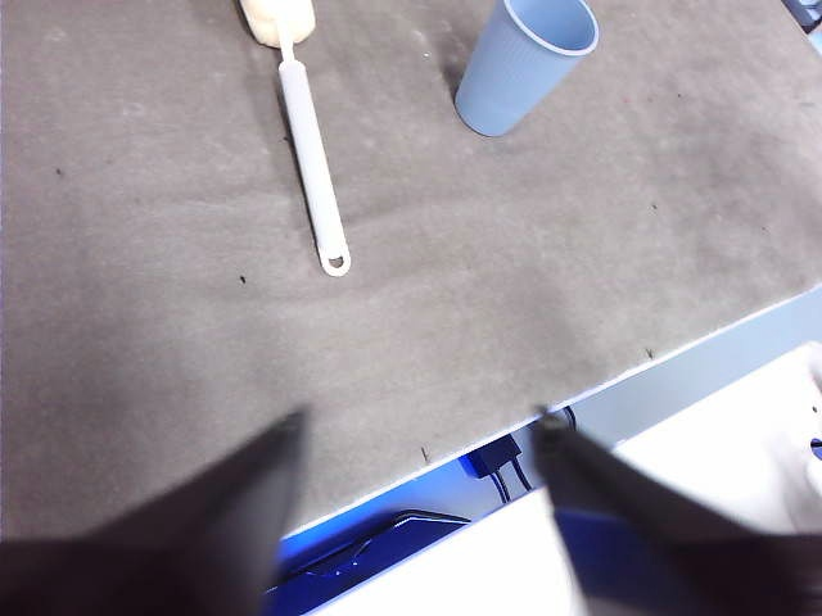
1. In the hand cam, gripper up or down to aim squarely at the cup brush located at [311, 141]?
up
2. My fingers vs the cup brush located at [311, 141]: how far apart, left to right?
left 3.0 in
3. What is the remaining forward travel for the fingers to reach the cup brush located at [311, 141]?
12.4 in
